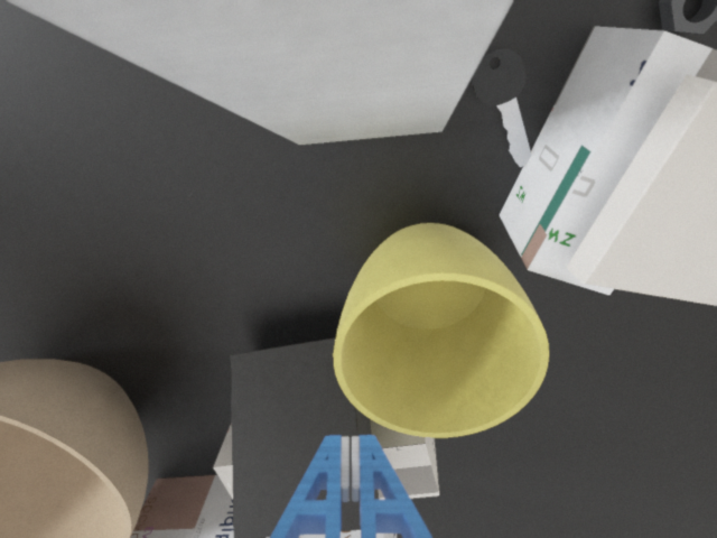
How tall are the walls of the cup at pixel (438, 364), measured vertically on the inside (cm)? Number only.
5.6

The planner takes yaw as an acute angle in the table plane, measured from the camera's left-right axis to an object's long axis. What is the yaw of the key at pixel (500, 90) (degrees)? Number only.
66

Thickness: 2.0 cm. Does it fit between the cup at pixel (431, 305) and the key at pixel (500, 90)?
Yes

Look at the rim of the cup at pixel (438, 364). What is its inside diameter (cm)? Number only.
6.9

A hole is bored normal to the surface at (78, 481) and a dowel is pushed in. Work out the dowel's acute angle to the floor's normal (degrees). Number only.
57

